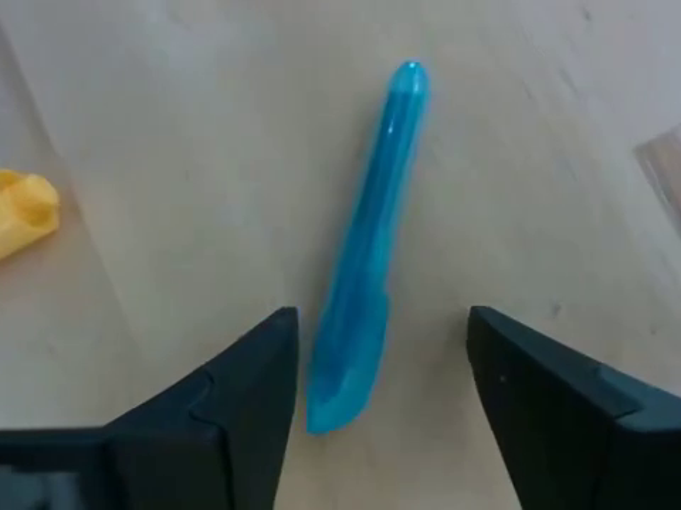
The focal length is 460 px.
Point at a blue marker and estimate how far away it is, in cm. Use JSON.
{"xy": [353, 319], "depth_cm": 10.4}
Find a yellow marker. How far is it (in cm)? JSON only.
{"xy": [3, 214], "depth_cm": 10.7}
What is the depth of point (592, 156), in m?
0.110
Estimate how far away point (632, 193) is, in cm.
10.8
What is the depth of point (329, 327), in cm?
10.5
